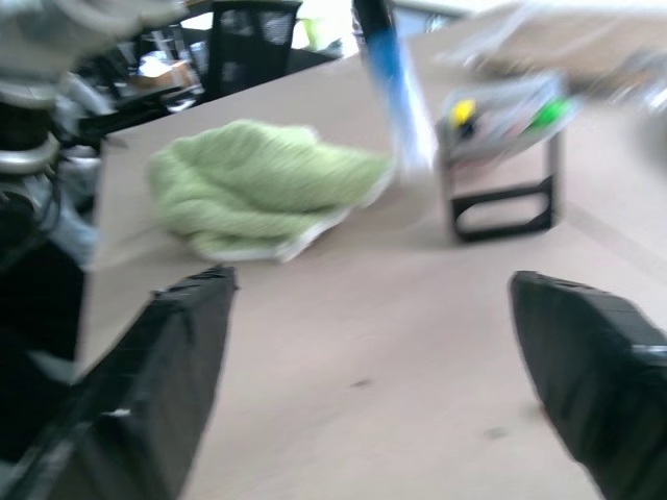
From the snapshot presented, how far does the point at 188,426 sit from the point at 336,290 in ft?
0.720

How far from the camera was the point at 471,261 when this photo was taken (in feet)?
0.925

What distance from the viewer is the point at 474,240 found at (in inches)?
11.46

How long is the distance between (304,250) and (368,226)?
0.179 ft

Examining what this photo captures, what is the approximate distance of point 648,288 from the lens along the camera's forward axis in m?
0.240

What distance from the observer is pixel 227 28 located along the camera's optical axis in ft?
3.518

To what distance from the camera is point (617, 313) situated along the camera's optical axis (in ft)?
0.231

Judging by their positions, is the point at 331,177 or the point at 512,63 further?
the point at 512,63

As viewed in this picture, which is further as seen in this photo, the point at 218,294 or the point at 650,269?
the point at 650,269

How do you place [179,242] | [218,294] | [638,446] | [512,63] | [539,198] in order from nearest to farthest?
[638,446] < [218,294] < [539,198] < [179,242] < [512,63]

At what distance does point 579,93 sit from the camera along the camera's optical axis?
426 mm

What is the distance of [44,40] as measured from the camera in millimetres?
302

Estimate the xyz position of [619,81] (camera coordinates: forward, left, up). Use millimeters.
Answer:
(399, -287, 167)

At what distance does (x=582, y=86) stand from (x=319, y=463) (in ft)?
1.475

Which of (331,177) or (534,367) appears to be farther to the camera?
(331,177)

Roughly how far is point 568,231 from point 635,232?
4.0cm

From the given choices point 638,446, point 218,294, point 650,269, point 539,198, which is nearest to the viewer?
point 638,446

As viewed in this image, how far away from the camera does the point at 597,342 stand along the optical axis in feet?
0.221

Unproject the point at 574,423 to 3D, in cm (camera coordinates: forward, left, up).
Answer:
(7.4, -4.5, -3.2)

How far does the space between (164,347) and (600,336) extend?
0.071m

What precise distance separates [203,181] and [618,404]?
1.150 ft

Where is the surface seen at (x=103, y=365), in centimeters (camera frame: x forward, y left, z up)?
(6.2, 3.4, -1.7)

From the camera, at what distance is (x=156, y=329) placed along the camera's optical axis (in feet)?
0.221
